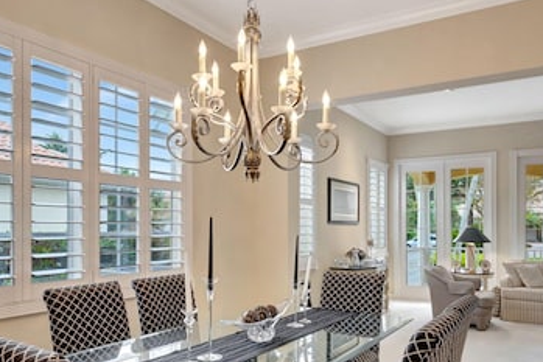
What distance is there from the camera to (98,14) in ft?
10.8

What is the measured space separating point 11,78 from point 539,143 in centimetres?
699

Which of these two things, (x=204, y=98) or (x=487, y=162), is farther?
(x=487, y=162)

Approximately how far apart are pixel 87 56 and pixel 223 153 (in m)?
1.44

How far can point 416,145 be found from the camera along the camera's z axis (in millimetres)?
8086

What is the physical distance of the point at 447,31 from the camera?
3723 mm

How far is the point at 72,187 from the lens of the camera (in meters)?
2.96

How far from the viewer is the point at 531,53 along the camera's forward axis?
3.40 metres

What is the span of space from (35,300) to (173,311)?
79 centimetres

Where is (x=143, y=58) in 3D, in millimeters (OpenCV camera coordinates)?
(-943, -894, 3593)

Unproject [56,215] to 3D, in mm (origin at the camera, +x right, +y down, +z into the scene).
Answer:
(-1302, 219, 2853)

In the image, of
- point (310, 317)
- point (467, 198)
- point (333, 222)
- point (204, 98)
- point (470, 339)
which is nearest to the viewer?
point (204, 98)

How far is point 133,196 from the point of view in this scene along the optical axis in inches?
132

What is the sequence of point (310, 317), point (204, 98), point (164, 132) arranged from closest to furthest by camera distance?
point (204, 98) → point (310, 317) → point (164, 132)

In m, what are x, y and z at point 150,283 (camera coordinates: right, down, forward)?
(-0.71, 0.61, 2.70)

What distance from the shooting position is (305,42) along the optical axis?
4.32 metres

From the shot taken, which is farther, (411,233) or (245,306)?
(411,233)

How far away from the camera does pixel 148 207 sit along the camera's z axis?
3469mm

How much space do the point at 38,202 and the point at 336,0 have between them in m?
2.57

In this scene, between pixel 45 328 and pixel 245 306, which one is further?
pixel 245 306

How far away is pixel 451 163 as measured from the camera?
7.69 meters

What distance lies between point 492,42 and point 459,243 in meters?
3.73

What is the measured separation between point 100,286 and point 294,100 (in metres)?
1.40
